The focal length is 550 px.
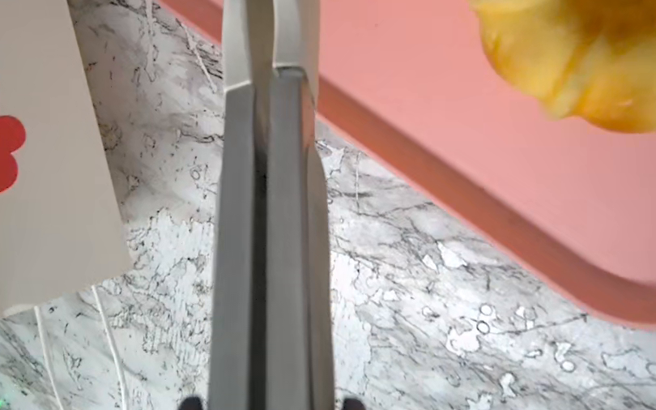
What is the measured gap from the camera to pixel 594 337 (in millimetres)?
227

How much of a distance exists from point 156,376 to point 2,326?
153 millimetres

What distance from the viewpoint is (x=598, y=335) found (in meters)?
0.227

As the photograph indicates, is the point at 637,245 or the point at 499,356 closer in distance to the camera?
the point at 637,245

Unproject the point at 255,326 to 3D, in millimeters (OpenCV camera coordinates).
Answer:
(-12, 17, 88)

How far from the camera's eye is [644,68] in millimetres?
144

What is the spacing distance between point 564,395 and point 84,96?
0.240 metres

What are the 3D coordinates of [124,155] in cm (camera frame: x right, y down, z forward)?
(-11.5, -2.7, 29.6)

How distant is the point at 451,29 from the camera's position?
20.2cm

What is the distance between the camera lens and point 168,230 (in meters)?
0.302

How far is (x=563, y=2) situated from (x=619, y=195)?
8.2cm

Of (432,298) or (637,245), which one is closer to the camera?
(637,245)

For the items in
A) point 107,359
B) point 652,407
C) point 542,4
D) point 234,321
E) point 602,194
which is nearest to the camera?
point 234,321

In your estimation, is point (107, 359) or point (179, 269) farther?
point (107, 359)

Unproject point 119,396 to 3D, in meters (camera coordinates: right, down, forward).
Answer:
(-0.141, 0.117, 0.374)

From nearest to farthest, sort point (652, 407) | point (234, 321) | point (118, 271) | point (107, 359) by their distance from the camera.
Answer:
1. point (234, 321)
2. point (652, 407)
3. point (118, 271)
4. point (107, 359)

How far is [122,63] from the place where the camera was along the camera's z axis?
10.80 inches

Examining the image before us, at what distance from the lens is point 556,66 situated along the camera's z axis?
0.496 ft

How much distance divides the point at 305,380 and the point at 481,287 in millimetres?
169

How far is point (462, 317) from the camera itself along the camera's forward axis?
24.7 centimetres

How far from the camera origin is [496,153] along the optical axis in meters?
0.213

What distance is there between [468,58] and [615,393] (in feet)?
0.439
